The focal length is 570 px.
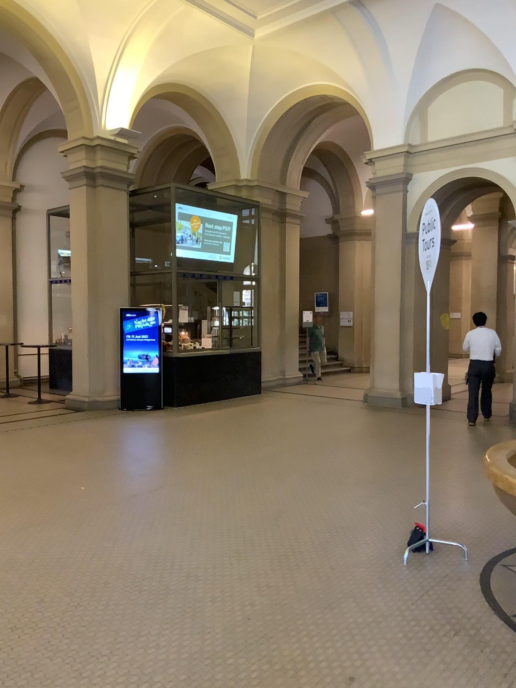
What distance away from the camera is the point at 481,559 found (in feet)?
12.6

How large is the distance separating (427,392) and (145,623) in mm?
2280

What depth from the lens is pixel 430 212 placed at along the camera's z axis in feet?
13.0

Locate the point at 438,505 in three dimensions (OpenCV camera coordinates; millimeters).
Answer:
(1553, 1447, 4902)

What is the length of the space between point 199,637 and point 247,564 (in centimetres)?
86

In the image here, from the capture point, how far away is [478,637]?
2941 millimetres

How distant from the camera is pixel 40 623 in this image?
3.04 meters

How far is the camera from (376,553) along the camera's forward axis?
12.8ft

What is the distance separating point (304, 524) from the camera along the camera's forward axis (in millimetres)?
4465

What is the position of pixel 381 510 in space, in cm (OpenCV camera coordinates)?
(103, 144, 472)

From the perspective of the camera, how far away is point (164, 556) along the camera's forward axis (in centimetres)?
389

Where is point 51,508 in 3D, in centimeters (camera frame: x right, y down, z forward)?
(-171, 143, 476)

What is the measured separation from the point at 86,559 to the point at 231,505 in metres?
1.41

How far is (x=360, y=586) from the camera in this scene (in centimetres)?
346

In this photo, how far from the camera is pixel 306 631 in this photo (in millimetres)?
2979
